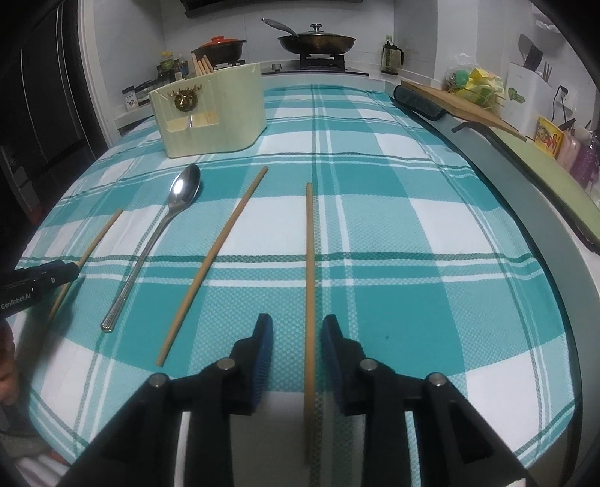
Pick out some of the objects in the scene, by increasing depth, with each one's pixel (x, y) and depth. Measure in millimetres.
1. wooden chopstick: [309, 364]; 123 mm
2. silver metal spoon: [183, 189]; 221 mm
3. cream plastic utensil holder: [229, 115]; 258 mm
4. gas stove: [335, 64]; 673 mm

